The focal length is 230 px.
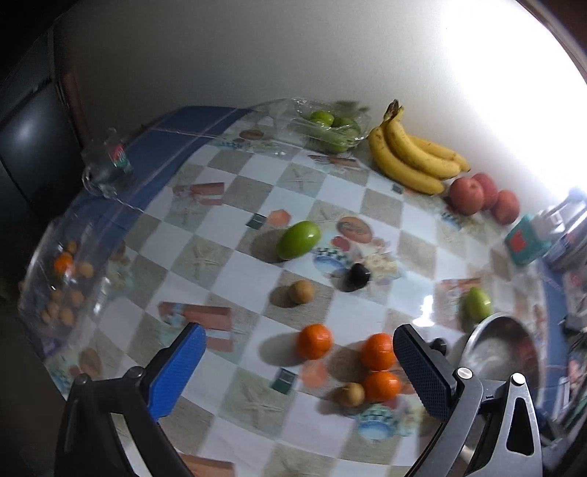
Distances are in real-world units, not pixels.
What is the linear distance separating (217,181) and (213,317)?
22.1cm

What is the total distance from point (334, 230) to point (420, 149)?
0.762 feet

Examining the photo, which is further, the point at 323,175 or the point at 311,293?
the point at 323,175

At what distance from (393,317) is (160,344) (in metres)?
0.276

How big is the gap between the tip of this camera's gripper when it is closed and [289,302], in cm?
12.2

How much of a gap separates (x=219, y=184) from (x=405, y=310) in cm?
32.9

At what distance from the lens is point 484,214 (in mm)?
364

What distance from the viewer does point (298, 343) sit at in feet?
0.671

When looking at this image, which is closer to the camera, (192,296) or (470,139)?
(192,296)

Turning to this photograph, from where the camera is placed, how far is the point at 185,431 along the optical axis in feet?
0.537

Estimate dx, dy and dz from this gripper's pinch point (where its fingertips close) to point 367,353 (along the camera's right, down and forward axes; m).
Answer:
(0.070, 0.059, 0.071)

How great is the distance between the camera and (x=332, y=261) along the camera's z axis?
0.281 m

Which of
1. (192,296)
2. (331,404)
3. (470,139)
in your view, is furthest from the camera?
(470,139)

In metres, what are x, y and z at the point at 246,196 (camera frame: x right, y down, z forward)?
(-0.077, -0.092, 0.324)

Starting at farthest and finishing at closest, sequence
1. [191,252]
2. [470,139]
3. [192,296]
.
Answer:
[470,139] → [191,252] → [192,296]

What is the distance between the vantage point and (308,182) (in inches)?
13.61

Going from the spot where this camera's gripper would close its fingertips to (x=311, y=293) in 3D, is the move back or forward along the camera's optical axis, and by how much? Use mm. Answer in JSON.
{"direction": "forward", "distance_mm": 109}

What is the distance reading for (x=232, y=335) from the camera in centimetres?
22.6

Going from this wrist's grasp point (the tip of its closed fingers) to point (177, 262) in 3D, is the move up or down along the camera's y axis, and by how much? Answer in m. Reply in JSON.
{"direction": "up", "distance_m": 0.029}

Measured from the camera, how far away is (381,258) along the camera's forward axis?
0.943 ft

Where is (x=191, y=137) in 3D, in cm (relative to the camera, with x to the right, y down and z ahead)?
(-24.0, -27.3, 41.4)

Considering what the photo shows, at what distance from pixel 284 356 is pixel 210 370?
8.1 cm

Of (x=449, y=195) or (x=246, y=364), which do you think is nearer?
(x=246, y=364)

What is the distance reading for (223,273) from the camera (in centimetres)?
26.3

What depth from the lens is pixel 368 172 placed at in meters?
0.375

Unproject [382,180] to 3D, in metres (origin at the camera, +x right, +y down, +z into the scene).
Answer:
(0.152, -0.139, 0.366)

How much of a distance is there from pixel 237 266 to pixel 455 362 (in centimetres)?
31.2
